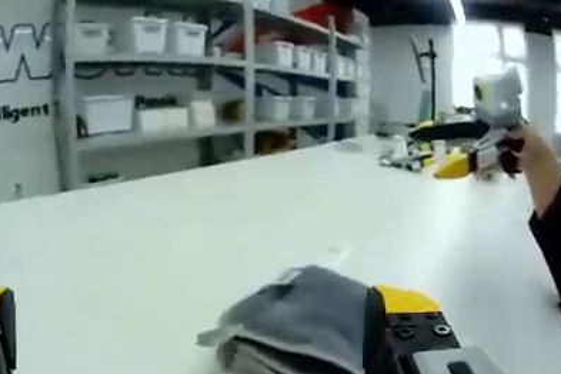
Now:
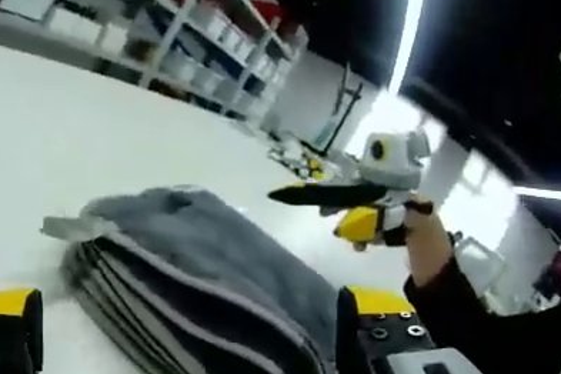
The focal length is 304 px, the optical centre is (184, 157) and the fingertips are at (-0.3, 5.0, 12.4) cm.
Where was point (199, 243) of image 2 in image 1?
[299, 315]
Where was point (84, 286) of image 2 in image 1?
[233, 366]
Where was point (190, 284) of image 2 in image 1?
[289, 351]
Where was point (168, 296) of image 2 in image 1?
[280, 360]
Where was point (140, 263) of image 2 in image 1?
[259, 344]
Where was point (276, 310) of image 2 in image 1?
[344, 354]
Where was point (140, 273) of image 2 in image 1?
[262, 349]
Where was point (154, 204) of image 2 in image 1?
[268, 297]
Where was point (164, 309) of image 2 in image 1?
[279, 368]
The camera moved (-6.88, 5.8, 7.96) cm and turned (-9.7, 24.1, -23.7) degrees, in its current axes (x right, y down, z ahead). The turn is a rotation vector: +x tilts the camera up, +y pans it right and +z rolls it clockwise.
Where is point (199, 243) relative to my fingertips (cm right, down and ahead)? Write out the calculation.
In image 1: (299, 315)
Lens distortion: too large to triangulate
Estimated depth ~ 18.8 cm
Right of the camera = (x - centre x) * depth / focal length = (199 - 184) * 18.8 / 304 = 0.9 cm
Down from the camera = (y - centre y) * depth / focal length = (243 - 157) * 18.8 / 304 = 5.3 cm
From the fingertips = (right, down, depth) - fingertips = (0.9, 5.3, 18.8) - (-0.3, 5.0, 12.4) = (1.2, 0.3, 6.4) cm
Between the fingers? no
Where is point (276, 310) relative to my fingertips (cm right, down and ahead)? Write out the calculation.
In image 1: (344, 354)
Lens distortion: too large to triangulate
Estimated depth ~ 13.3 cm
Right of the camera ~ 4.6 cm
Down from the camera ~ 7.6 cm
From the fingertips = (right, down, depth) - fingertips = (4.6, 7.6, 13.3) - (-0.3, 5.0, 12.4) = (4.9, 2.6, 0.9) cm
Between the fingers? no
